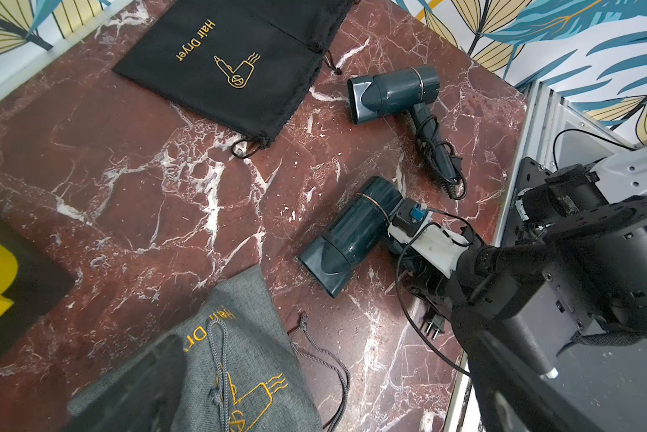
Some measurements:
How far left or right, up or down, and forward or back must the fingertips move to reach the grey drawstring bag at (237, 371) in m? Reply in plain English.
In gripper coordinates, the offset from the fingertips to the grey drawstring bag is 0.089 meters to the left, 0.200 meters down and 0.115 meters forward.

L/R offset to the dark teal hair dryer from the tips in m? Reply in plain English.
The lateral shift required before the jaws line up with the dark teal hair dryer is 0.032 meters to the right.

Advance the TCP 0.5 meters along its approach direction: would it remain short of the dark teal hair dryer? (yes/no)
no

